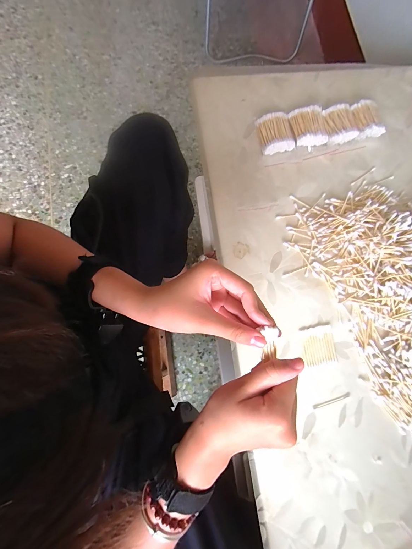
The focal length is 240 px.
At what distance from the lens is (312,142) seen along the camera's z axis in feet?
1.579

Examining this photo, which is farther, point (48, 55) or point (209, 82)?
point (48, 55)

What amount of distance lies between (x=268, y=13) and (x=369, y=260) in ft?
4.177

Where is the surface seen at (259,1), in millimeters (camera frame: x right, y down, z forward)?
(238, -1206, 1078)

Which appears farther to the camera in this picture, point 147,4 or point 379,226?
point 147,4

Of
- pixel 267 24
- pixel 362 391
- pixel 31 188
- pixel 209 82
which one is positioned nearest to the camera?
pixel 362 391

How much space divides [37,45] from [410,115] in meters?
1.413

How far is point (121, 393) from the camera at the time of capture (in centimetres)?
45.6

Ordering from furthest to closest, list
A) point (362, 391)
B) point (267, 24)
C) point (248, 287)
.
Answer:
point (267, 24) → point (362, 391) → point (248, 287)

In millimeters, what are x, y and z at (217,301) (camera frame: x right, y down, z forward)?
(11, 26, 236)

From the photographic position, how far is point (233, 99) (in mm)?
501

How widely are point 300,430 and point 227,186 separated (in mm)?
442

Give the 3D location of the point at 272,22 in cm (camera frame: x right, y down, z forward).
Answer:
(28.7, -109.6, 106.2)

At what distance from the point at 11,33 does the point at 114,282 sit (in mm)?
1495

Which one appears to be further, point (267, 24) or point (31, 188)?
point (267, 24)

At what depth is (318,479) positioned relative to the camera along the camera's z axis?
0.377 metres

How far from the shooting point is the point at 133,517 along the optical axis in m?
0.222

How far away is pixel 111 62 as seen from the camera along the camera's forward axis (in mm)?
998

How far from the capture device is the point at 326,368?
41.1cm

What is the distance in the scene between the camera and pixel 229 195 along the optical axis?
0.461 meters

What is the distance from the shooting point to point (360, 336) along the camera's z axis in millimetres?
421

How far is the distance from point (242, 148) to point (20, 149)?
869mm

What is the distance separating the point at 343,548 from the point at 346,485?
7.9cm
